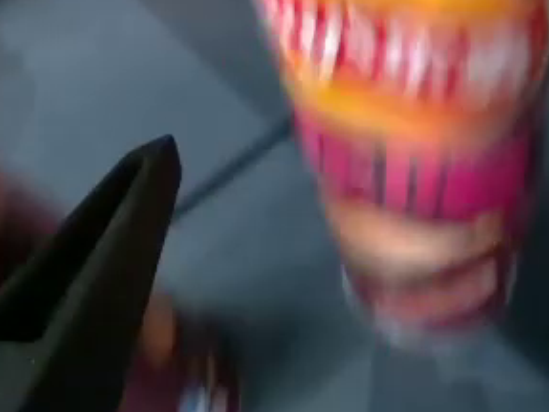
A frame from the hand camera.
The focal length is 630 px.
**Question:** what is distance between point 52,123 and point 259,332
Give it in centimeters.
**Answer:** About 14.5 cm.

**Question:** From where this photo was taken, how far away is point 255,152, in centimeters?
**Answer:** That's 27.7 cm.

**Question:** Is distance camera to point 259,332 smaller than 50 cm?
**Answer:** yes

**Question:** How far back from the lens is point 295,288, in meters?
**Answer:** 0.243 m or so.

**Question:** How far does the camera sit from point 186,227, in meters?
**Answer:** It's about 0.266 m away.

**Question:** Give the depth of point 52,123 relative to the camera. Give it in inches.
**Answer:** I'd say 12.1 in.

